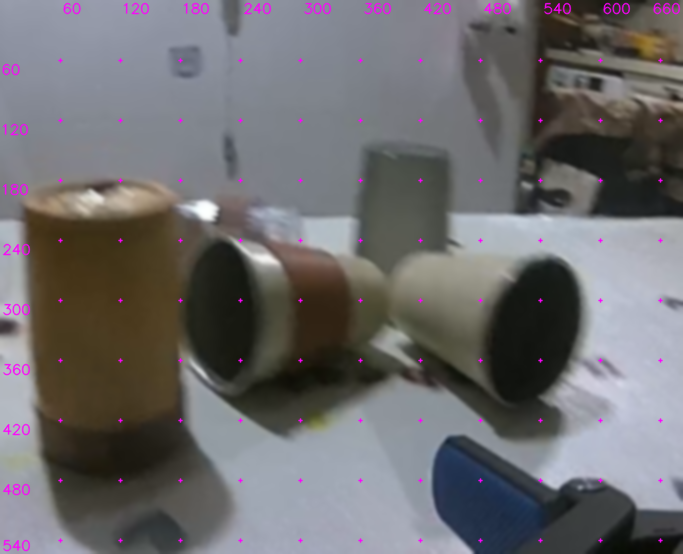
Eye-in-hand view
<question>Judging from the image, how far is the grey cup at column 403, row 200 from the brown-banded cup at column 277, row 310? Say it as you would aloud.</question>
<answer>Fifteen centimetres.</answer>
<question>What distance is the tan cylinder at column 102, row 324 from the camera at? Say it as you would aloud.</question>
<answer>Twenty-eight centimetres.</answer>
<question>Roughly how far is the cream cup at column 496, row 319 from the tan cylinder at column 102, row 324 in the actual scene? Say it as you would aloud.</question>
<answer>Twenty centimetres.</answer>
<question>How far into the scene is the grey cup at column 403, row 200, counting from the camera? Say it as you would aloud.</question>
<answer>Forty-seven centimetres.</answer>
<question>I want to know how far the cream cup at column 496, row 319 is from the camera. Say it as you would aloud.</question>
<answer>Thirty-six centimetres.</answer>
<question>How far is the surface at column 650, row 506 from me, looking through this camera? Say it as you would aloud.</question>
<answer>Thirty centimetres.</answer>
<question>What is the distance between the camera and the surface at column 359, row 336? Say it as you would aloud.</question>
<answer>Forty centimetres.</answer>
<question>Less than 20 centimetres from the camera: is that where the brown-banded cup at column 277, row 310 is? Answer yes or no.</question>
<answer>No.</answer>
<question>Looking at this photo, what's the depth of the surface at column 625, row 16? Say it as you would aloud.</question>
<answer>Three hundred thirty-three centimetres.</answer>
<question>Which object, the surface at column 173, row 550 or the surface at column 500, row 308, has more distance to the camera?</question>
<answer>The surface at column 500, row 308.</answer>
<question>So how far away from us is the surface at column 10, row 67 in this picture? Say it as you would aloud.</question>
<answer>One hundred sixteen centimetres.</answer>
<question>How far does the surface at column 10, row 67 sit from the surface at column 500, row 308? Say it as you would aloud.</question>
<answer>One hundred twelve centimetres.</answer>
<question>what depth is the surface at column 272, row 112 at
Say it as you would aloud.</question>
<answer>One hundred twenty-nine centimetres.</answer>
